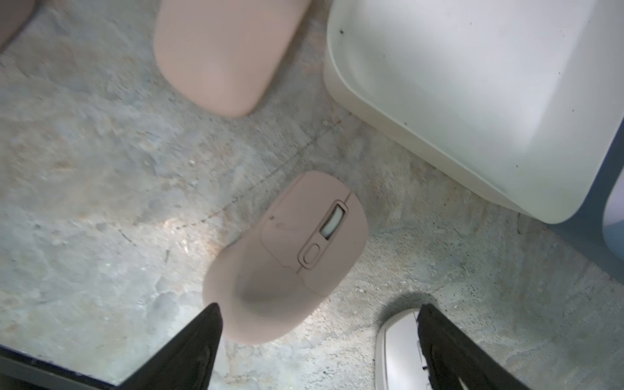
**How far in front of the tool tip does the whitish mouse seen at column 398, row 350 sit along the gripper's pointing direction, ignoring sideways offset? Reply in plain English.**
It's 0.026 m.

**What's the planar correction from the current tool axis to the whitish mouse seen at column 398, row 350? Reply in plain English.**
I'd say 0.054 m right and 0.067 m down.

